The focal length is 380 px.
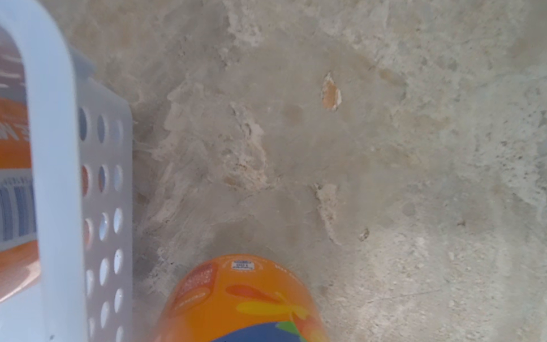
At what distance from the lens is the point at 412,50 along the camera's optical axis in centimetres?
16.3

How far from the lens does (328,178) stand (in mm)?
163

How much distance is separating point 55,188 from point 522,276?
177 millimetres

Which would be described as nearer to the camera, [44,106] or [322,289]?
[44,106]

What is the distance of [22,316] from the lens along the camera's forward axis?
0.522ft

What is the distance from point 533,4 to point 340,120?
0.248 feet

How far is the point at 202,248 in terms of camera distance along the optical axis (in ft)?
0.531

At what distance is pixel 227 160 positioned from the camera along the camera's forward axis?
0.531ft

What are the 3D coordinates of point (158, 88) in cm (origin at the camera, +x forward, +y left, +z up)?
(16.1, 4.8, 3.0)

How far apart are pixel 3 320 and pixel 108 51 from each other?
0.125 m

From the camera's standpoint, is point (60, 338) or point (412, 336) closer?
point (60, 338)

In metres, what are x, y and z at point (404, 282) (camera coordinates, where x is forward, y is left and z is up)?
(0.164, -0.055, -0.045)

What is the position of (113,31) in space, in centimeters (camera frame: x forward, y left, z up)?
(16.1, 6.5, 5.1)

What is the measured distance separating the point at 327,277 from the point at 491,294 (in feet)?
0.225

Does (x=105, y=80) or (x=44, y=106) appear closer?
(x=44, y=106)

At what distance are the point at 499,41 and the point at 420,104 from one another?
0.033 m

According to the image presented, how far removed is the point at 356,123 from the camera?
163 mm

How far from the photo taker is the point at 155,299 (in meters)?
0.161

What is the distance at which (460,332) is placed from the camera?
0.542ft

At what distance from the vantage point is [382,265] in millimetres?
164
